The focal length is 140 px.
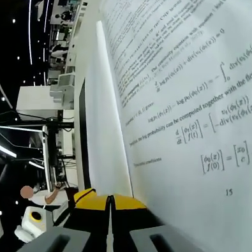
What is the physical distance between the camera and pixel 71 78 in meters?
2.886

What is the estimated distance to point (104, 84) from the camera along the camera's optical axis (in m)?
0.159

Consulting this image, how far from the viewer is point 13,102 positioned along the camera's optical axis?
10.821 feet

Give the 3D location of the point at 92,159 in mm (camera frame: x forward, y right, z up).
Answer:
(240, -62, -63)

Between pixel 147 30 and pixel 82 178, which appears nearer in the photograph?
pixel 147 30

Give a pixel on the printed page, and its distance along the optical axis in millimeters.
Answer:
(198,109), 51 millimeters

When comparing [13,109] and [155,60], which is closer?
[155,60]

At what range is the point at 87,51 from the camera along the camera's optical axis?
1.177ft

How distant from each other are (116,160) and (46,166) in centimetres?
42.2

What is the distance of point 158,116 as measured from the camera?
7.5cm

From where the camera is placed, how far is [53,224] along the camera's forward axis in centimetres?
19.2

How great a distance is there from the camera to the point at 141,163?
91 millimetres

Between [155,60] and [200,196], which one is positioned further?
[155,60]

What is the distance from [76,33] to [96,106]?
2.635 m

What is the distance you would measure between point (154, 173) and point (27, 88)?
5.089 m

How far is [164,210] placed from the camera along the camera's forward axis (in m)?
0.066

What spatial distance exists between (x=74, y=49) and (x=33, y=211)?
270.3 centimetres

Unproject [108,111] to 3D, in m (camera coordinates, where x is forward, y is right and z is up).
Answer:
(0.149, -0.020, 0.016)
